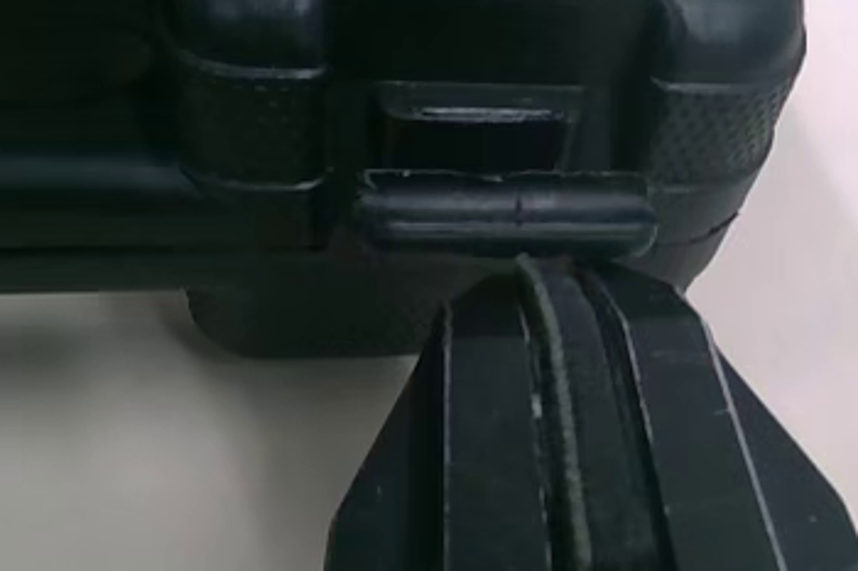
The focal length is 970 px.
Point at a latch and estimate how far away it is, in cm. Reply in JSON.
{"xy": [508, 202], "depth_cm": 8.8}
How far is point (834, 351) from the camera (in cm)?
13.5
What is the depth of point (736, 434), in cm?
6.6
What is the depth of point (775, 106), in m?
0.099
